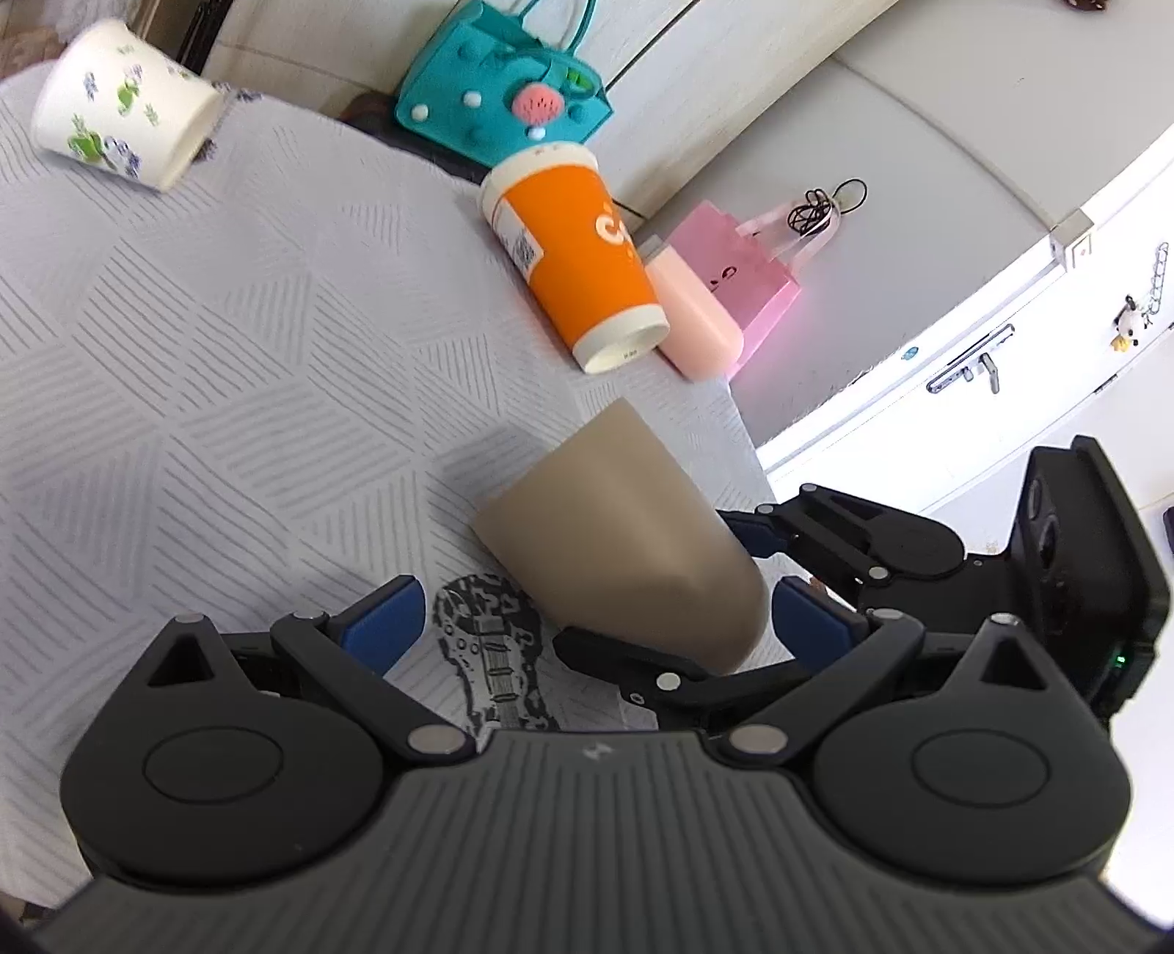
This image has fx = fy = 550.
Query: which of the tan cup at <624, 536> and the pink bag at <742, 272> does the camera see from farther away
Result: Depth comparison of the tan cup at <624, 536> and the pink bag at <742, 272>: the farther is the pink bag.
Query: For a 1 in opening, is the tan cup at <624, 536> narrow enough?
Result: No.
